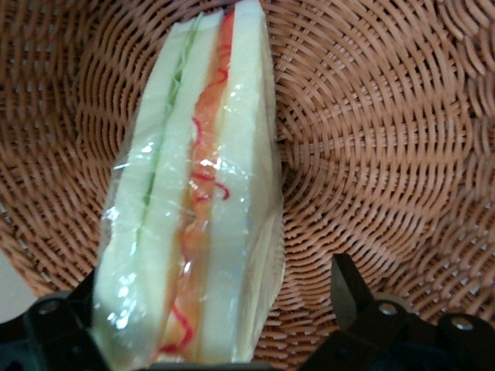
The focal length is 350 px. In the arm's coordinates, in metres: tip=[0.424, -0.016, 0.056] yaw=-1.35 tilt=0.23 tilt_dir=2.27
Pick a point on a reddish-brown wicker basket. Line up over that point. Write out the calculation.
Reddish-brown wicker basket: pixel (392, 117)
Spot straight below the gripper: (252, 226)
Error right in the image ≈ 0.071 m
Error up in the image ≈ 0.066 m
Image right, in the arm's axes = (cos(yaw), sin(yaw)) = (cos(-1.35), sin(-1.35)) = (0.219, -0.976)
Image up, in the arm's axes = (-sin(yaw), cos(yaw)) = (0.976, 0.219)
Move = error right * image right + error up * image up = 0.071 * (0.219, -0.976) + 0.066 * (0.976, 0.219) = (0.080, -0.055) m
Goal = tip + move = (0.424, -0.016) + (0.080, -0.055) = (0.504, -0.071) m
Length of the move = sqrt(0.080^2 + (-0.055)^2) = 0.097 m
Lined up before the move (within 0.02 m)? 0.097 >= 0.02, so no
